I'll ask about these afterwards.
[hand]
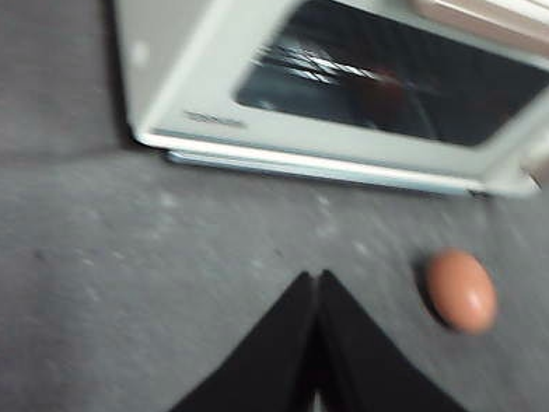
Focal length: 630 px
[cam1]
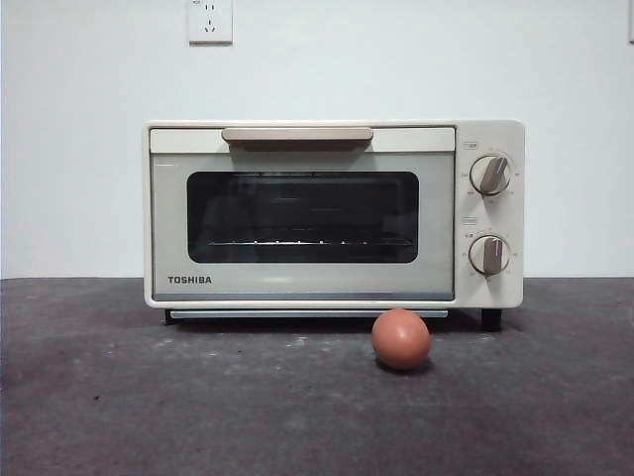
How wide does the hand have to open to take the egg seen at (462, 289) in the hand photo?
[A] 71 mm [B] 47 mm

[B] 47 mm

